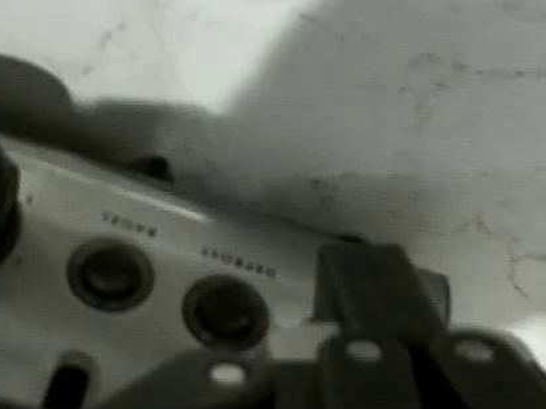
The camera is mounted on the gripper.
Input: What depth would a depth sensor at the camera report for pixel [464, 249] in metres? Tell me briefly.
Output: The depth of pixel [464, 249] is 0.227 m.
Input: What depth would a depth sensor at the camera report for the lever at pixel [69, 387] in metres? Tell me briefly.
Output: The depth of the lever at pixel [69, 387] is 0.160 m.
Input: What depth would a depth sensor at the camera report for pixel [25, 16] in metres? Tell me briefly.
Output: The depth of pixel [25, 16] is 0.198 m.
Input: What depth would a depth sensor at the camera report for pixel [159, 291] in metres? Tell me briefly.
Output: The depth of pixel [159, 291] is 0.176 m.
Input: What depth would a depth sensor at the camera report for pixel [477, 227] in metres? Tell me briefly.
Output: The depth of pixel [477, 227] is 0.221 m.
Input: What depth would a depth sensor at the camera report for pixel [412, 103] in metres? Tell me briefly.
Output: The depth of pixel [412, 103] is 0.198 m.
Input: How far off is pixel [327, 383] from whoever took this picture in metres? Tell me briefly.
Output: The camera is separated from pixel [327, 383] by 0.121 m.
